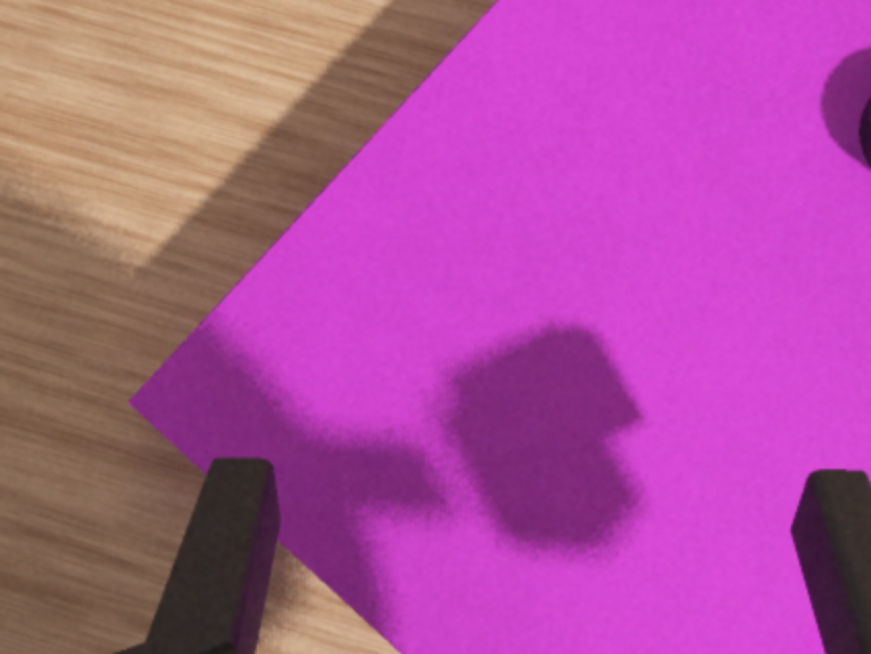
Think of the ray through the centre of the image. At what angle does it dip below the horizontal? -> 79°
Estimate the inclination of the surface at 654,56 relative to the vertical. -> 90°
